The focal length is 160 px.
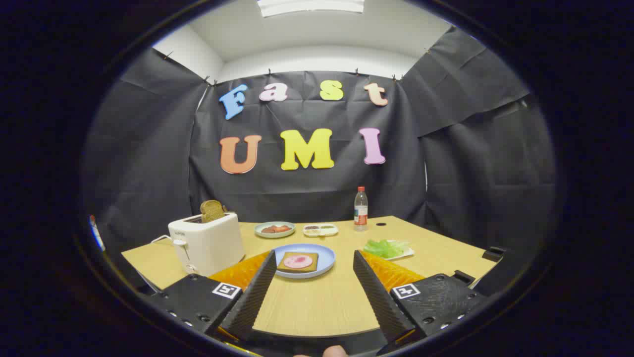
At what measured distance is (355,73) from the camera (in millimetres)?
1082

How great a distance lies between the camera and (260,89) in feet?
3.354

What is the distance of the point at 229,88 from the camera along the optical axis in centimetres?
97.9

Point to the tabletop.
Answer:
(317, 302)

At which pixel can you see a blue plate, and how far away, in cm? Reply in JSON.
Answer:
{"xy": [327, 259], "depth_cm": 40.2}

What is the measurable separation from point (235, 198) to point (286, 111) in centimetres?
79.5

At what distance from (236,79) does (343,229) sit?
1636 millimetres

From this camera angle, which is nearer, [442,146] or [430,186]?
[442,146]

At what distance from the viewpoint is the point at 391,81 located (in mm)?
1070

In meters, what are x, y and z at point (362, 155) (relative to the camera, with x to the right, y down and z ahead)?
(0.281, -0.212, 1.065)

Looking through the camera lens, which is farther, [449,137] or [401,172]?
[401,172]

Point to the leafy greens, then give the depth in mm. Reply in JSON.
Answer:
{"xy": [384, 247], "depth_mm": 431}

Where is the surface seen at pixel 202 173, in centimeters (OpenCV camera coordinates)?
(-86.3, -7.5, 91.1)

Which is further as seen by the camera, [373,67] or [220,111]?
[373,67]

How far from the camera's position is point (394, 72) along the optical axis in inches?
42.25

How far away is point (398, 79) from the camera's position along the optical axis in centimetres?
107.6

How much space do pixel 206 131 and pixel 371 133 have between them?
1.260m

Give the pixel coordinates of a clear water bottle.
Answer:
(361, 209)

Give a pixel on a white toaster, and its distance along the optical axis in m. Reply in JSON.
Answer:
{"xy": [205, 243], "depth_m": 0.239}

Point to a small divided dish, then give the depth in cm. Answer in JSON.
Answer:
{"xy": [320, 229], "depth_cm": 70.5}

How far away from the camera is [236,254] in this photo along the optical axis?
13.86 inches

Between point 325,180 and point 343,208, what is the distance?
246 millimetres

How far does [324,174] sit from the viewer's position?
3.460 feet
